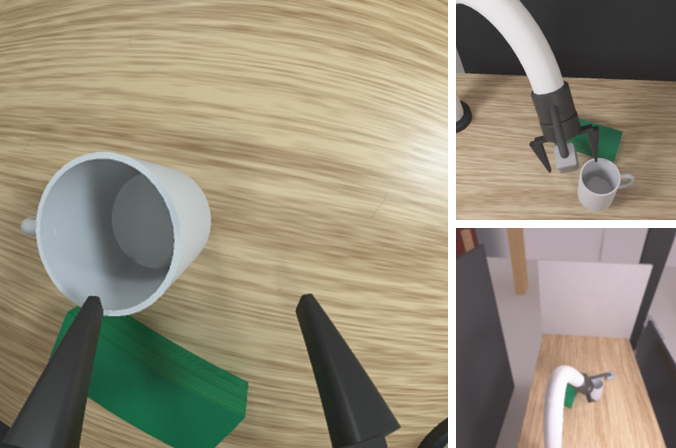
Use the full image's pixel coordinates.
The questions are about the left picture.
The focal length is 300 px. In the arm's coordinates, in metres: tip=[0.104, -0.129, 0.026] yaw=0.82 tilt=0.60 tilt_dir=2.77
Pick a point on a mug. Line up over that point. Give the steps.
Mug: pixel (118, 230)
Going straight down, the gripper lands at: (224, 261)
Error right in the picture ≈ -0.080 m
Error up in the picture ≈ 0.020 m
Picture right, in the arm's axes = (cos(yaw), sin(yaw)) = (cos(0.82), sin(0.82)) = (0.682, 0.731)
Picture up, in the arm's axes = (-sin(yaw), cos(yaw)) = (-0.731, 0.682)
Move = error right * picture right + error up * picture up = -0.080 * (0.682, 0.731) + 0.020 * (-0.731, 0.682) = (-0.069, -0.045) m
Target = tip + move = (0.104, -0.129) + (-0.069, -0.045) = (0.035, -0.174) m
Length of the move = sqrt((-0.069)^2 + (-0.045)^2) = 0.082 m
Lined up before the move (within 0.02 m)? 0.082 >= 0.02, so no
